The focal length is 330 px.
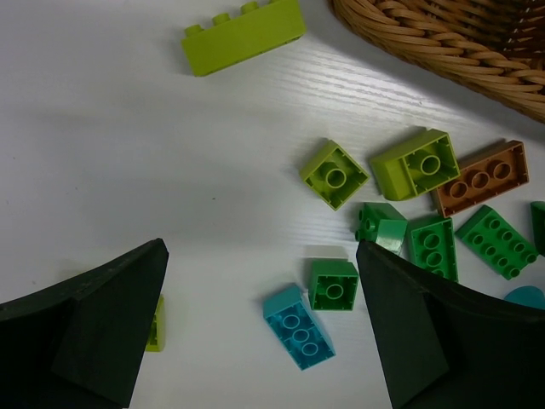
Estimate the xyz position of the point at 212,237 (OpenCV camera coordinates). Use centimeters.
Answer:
(-4.6, 2.4, 24.2)

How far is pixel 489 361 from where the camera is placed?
0.198 feet

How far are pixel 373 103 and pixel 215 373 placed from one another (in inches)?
9.95

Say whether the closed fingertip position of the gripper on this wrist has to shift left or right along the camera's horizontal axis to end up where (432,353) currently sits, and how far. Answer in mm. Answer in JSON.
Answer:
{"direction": "right", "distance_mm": 45}

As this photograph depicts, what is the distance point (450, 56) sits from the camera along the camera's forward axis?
0.152 metres

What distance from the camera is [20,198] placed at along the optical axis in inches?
8.74

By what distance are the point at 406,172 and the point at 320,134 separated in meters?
0.060

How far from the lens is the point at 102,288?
0.309 feet

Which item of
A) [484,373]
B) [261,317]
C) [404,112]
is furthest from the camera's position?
[261,317]

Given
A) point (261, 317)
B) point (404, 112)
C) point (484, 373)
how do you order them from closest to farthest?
point (484, 373)
point (404, 112)
point (261, 317)

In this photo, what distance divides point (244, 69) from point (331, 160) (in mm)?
78

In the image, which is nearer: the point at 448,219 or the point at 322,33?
the point at 322,33

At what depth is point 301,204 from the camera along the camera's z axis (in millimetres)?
238

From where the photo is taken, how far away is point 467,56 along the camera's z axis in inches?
6.19

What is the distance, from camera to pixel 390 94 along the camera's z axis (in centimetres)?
21.4

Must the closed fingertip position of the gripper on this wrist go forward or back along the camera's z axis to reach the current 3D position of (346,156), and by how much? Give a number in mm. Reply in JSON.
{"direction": "forward", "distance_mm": 58}

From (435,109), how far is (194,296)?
0.720 feet

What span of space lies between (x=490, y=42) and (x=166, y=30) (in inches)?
7.64

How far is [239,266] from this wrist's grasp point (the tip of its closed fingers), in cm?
10.8

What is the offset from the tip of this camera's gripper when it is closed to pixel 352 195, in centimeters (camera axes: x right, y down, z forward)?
(5.7, -2.4, 6.6)

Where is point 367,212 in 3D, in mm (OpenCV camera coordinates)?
(64, 5, 233)

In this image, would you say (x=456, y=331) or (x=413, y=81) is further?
(x=413, y=81)

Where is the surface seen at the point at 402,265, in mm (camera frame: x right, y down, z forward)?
(41, 20, 109)

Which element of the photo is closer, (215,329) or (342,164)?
(342,164)

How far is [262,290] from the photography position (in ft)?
0.858

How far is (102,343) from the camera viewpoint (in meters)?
0.095

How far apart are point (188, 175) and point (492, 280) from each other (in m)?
0.258
